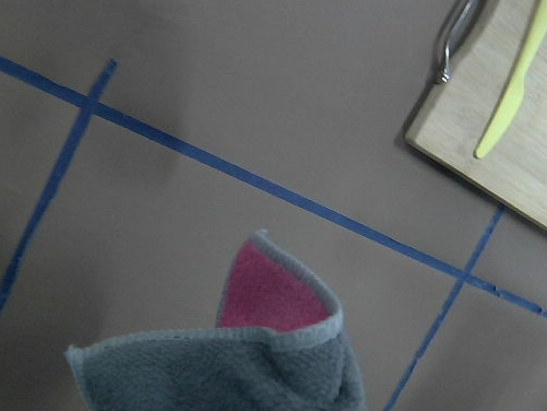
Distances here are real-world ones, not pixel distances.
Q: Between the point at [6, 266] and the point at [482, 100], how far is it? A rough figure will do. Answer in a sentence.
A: The 3D distance between the point at [482, 100] and the point at [6, 266] comes to 43 centimeters.
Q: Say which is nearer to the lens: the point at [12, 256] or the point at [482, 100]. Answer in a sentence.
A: Checking the point at [12, 256] against the point at [482, 100], the one with less depth is the point at [12, 256].
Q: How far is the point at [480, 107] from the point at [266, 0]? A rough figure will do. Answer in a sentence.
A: A straight line from the point at [480, 107] to the point at [266, 0] would be 22 centimeters long.
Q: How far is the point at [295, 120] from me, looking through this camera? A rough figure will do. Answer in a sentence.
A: Looking through the camera, the point at [295, 120] is about 43 centimeters away.
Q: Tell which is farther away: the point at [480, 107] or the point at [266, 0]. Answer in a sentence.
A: Of the point at [480, 107] and the point at [266, 0], the one with the larger depth is the point at [480, 107].
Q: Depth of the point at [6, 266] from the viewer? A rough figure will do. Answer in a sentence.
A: The point at [6, 266] appears at a camera distance of 39 centimeters.
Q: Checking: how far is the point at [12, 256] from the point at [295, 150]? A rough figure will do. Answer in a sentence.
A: The point at [12, 256] and the point at [295, 150] sit about 24 centimeters from each other.
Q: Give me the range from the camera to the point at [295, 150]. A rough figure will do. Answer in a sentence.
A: From the viewpoint of this photo, the point at [295, 150] is 44 centimeters away.
